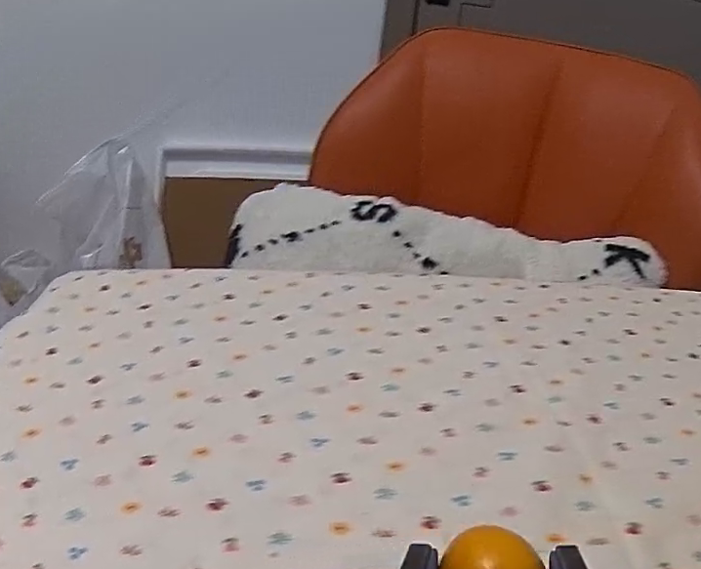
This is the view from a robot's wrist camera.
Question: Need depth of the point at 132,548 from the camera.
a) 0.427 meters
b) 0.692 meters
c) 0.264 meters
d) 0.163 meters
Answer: c) 0.264 meters

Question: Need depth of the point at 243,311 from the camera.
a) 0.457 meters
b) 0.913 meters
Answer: a) 0.457 meters

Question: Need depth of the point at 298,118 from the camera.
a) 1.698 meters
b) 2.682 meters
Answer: a) 1.698 meters

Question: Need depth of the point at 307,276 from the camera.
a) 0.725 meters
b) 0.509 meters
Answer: b) 0.509 meters

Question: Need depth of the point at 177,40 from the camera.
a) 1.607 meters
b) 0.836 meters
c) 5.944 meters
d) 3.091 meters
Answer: a) 1.607 meters

